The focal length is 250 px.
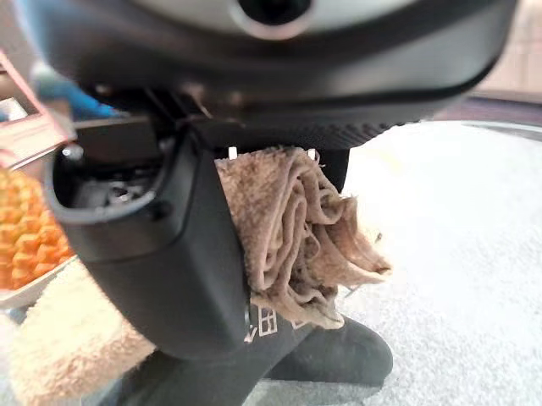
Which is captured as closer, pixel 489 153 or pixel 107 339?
pixel 107 339

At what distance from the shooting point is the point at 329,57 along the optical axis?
4.5cm

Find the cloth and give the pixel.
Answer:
(297,229)

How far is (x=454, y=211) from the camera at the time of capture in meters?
0.587

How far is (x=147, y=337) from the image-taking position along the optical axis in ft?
0.232

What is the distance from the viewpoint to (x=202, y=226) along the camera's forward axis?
0.202 feet

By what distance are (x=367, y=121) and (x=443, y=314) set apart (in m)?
0.469

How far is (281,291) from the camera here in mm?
102

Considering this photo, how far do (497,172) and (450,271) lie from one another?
14.59 inches

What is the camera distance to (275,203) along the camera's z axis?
8.9cm

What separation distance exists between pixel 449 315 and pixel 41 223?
0.544m

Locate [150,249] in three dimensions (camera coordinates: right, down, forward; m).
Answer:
(-0.025, 0.008, 0.054)

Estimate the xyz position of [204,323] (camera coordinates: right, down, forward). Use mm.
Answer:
(-18, 31, 71)

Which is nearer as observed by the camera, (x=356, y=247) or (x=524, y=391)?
(x=356, y=247)

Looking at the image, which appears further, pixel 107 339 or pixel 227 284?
pixel 107 339

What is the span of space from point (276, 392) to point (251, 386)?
0.317 m

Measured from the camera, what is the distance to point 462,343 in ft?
1.213

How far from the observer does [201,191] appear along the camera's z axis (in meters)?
0.062
